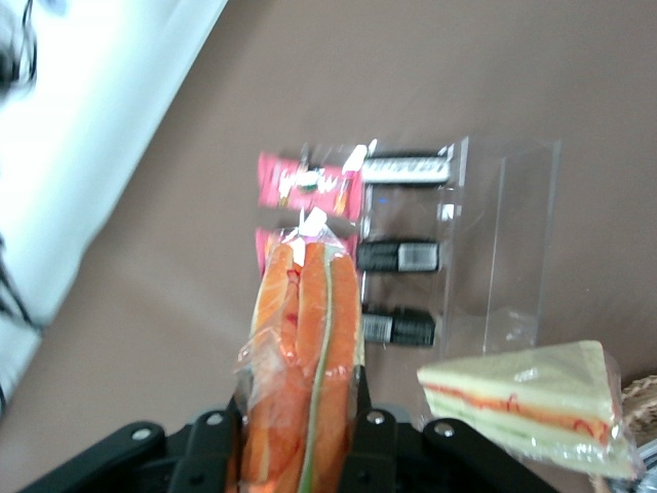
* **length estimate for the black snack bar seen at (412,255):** 7.2 cm
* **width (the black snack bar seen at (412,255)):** 2.7 cm
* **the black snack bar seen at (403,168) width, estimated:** 2.8 cm
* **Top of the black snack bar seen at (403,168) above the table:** 14.6 cm
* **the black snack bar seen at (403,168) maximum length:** 7.4 cm
